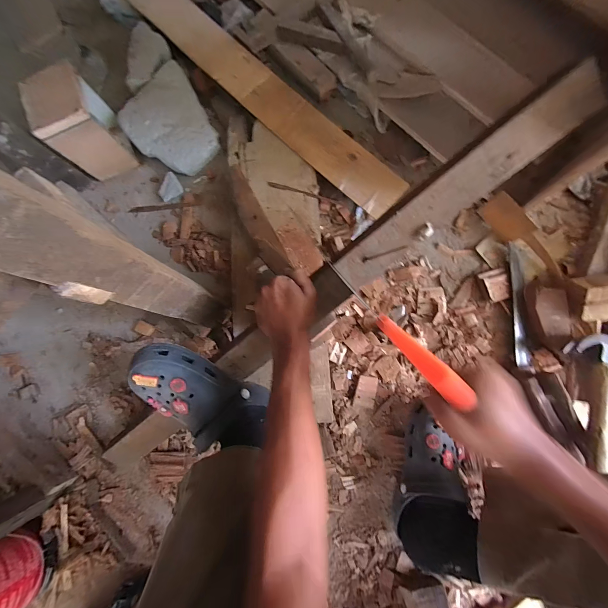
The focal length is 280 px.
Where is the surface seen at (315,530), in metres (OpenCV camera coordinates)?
(0.011, 0.211, 0.262)

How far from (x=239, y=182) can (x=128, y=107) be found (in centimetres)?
33.3

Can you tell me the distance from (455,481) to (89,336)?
76.8 cm

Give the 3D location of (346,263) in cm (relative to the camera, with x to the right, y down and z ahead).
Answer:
(6.1, -5.7, 40.1)

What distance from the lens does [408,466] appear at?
497 millimetres

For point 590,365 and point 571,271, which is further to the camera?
point 571,271

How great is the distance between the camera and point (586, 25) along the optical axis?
21.36 inches

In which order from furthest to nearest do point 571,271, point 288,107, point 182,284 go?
point 288,107, point 571,271, point 182,284

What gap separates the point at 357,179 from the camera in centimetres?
57.7

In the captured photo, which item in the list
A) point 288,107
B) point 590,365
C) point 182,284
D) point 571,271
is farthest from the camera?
point 288,107

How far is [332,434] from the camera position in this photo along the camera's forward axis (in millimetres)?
542

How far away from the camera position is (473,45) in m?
0.555

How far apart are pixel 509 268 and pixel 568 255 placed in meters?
0.108

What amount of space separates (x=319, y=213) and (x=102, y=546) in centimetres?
79.8

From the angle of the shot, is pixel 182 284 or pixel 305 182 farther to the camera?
pixel 305 182

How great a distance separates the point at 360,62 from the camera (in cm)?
57.4

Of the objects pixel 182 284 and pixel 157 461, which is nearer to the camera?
pixel 182 284

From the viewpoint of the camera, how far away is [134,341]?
0.615 meters

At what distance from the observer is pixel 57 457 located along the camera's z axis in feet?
1.896

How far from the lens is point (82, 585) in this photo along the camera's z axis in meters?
0.561

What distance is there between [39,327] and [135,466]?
409 mm

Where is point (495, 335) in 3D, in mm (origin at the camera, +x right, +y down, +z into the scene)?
(369, 60, 541)

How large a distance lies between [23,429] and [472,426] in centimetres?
84.5
